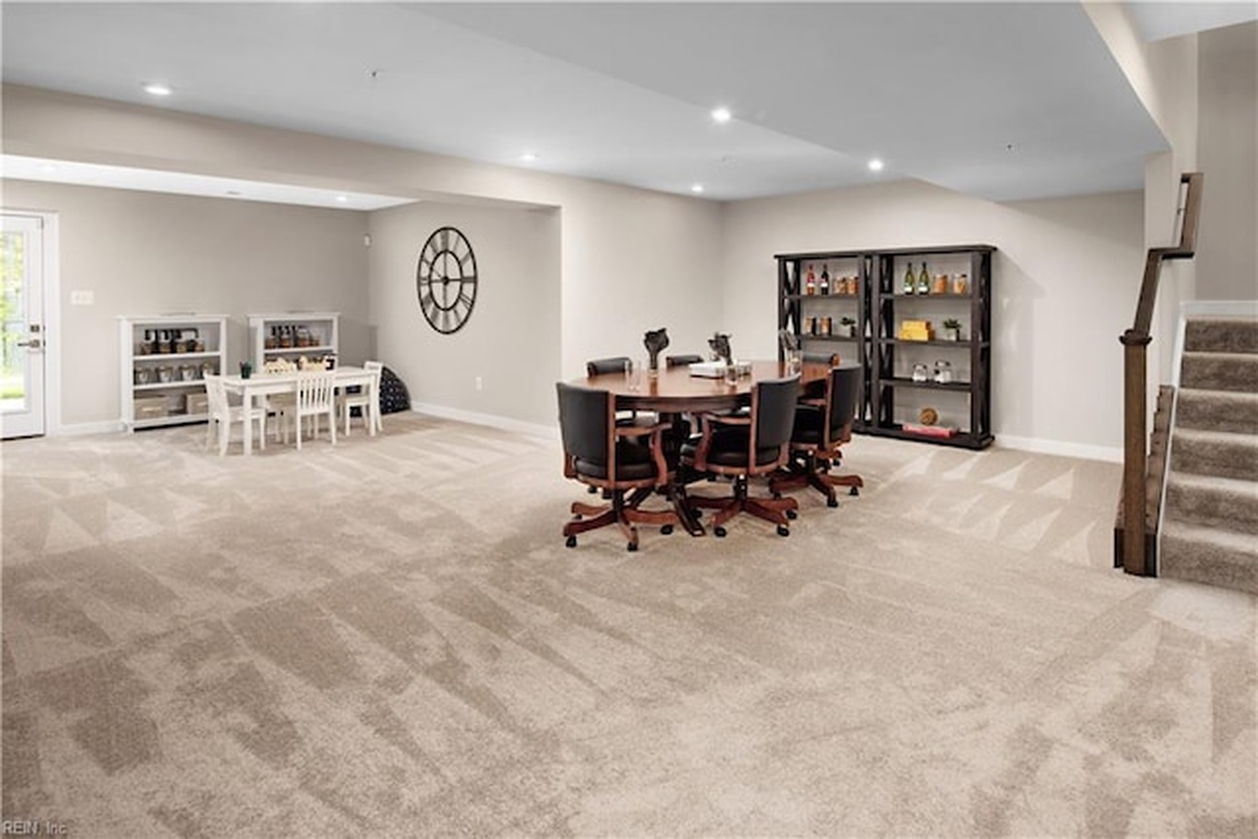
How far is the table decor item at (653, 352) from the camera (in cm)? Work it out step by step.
Edges: (647, 330), (656, 372)
Real size ≈ 27.6 cm
Size in pixels = √((656 - 647)² + (372 - 330)²) = 43 px
Focal length ≈ 800 px
Depth = focal length · real size / size in pixels = 800 · 27.6 / 43 = 513.5 cm
